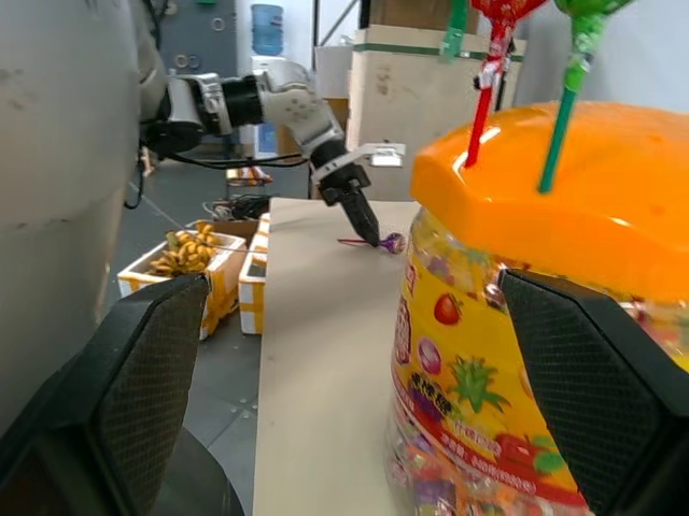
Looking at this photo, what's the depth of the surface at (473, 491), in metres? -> 0.19 m
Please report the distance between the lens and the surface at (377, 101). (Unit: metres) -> 1.01 m
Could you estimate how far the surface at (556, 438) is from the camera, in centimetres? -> 8 cm
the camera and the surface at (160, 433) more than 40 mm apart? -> Yes
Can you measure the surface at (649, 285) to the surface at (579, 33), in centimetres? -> 7 cm
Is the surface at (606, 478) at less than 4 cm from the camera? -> No
